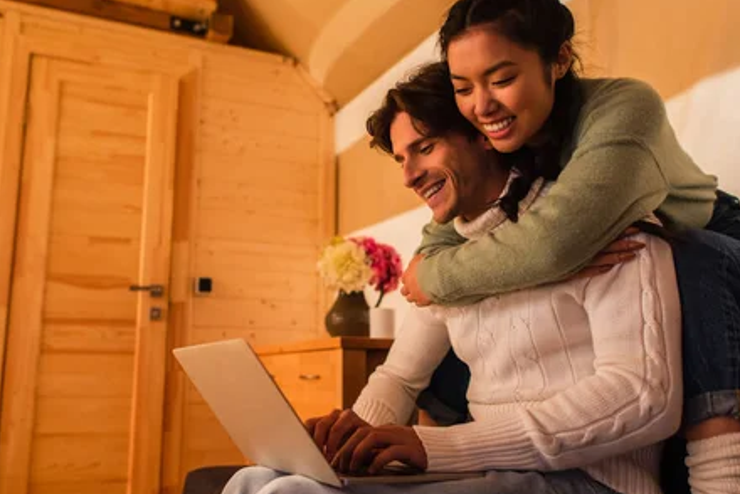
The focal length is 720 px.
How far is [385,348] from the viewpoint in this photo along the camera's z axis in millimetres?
2047

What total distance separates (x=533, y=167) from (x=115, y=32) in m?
2.40

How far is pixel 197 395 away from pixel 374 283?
103 cm

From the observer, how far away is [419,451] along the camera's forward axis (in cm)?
90

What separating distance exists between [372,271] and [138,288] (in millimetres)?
1059

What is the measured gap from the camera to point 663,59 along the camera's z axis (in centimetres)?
178

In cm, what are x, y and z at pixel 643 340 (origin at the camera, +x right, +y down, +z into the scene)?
(34, 12, 92)

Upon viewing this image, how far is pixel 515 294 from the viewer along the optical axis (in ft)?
3.51

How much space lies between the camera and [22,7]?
2827mm

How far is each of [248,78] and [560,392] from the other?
2.63 metres

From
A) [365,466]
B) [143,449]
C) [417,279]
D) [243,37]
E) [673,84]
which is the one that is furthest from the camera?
[243,37]

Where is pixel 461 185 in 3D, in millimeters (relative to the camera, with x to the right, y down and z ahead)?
(153, -103, 1225)

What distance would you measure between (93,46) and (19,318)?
1.17 metres

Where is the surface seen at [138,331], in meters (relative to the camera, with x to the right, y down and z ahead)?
(-0.93, 0.34, 2.83)

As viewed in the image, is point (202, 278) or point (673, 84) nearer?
point (673, 84)

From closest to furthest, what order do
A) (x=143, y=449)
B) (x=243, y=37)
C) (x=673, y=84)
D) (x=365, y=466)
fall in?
(x=365, y=466)
(x=673, y=84)
(x=143, y=449)
(x=243, y=37)

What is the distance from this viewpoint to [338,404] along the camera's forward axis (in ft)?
6.41

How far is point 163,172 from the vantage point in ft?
9.79

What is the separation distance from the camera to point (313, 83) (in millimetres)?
3388

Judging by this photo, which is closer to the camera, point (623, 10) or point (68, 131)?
point (623, 10)

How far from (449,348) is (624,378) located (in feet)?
1.55

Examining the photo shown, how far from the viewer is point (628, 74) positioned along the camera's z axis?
1.88 meters

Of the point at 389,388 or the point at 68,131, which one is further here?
the point at 68,131
